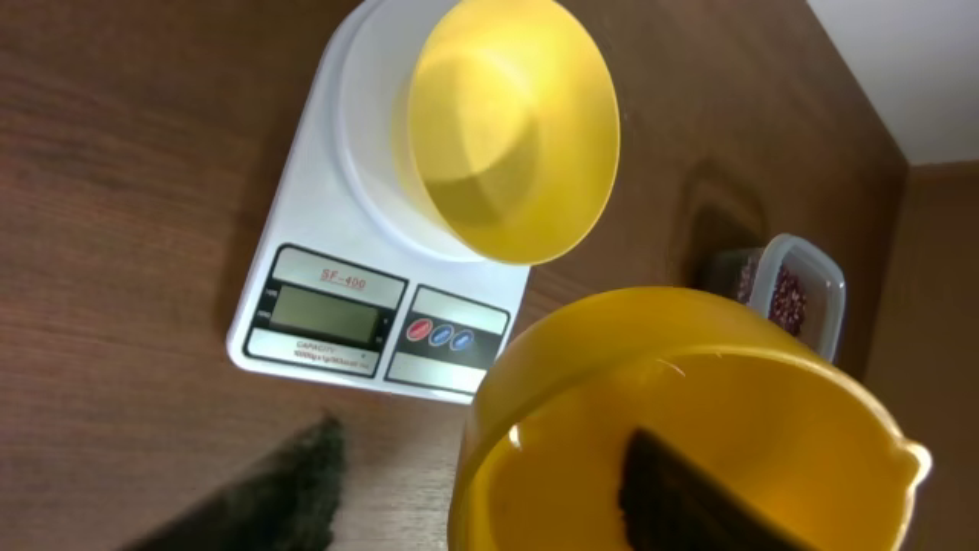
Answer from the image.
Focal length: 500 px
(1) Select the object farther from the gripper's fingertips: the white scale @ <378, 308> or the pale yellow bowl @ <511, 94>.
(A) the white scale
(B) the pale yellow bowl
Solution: B
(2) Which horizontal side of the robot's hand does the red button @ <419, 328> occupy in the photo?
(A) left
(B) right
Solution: A
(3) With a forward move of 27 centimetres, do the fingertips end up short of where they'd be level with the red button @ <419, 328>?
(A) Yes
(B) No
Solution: B
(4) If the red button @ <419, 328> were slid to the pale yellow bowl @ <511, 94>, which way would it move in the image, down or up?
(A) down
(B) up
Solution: B
